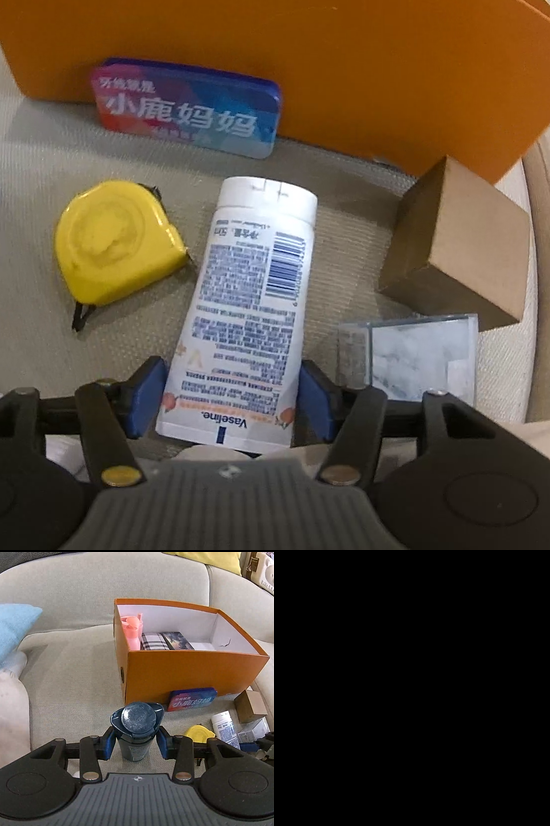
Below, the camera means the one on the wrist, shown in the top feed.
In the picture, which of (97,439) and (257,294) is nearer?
(97,439)

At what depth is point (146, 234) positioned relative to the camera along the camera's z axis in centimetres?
15.3

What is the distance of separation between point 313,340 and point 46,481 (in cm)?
13.8

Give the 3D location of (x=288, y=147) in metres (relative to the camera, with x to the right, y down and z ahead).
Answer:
(0.009, -0.073, 0.203)

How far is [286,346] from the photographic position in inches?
5.78

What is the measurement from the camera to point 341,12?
11.2 centimetres

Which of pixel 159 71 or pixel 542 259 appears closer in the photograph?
pixel 159 71

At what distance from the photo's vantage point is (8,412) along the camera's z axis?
2.65 inches

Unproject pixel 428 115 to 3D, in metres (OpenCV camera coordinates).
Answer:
(0.074, -0.076, 0.154)

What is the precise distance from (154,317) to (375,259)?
4.56 inches

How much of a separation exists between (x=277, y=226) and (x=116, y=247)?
7.0 centimetres

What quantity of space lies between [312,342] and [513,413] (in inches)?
5.38

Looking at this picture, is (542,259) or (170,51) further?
(542,259)

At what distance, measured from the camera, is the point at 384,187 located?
20.4 centimetres

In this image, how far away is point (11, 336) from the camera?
151 millimetres

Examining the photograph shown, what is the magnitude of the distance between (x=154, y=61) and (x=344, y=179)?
11.9 centimetres

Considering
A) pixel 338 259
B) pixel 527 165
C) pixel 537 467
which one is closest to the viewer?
pixel 537 467

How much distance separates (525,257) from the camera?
14.9cm

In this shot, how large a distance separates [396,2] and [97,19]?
12.6 centimetres

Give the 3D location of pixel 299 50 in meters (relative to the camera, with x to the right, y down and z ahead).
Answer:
(0.012, -0.095, 0.136)

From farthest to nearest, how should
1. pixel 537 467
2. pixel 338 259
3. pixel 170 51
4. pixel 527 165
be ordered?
pixel 527 165 → pixel 338 259 → pixel 170 51 → pixel 537 467

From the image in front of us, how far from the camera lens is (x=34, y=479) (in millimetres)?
46

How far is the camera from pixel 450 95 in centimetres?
13.7
